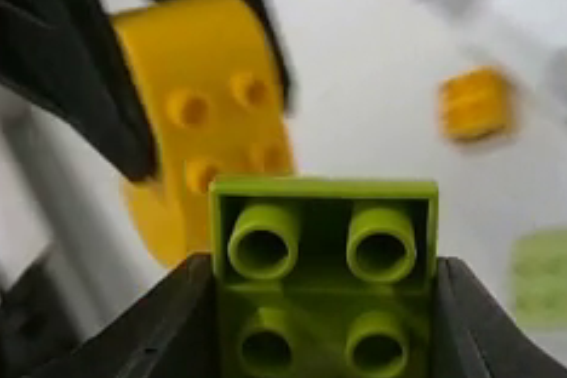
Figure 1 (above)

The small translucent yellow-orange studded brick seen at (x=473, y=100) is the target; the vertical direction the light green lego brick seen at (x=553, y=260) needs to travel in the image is up.
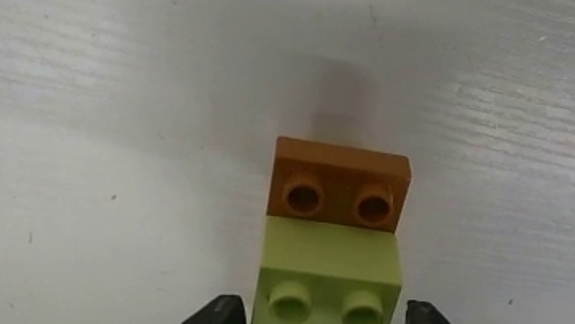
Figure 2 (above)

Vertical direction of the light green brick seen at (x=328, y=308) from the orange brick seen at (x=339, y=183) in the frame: down
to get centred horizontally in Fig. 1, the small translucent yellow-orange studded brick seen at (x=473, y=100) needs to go left.
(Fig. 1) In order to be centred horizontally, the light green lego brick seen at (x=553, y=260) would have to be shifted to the left.
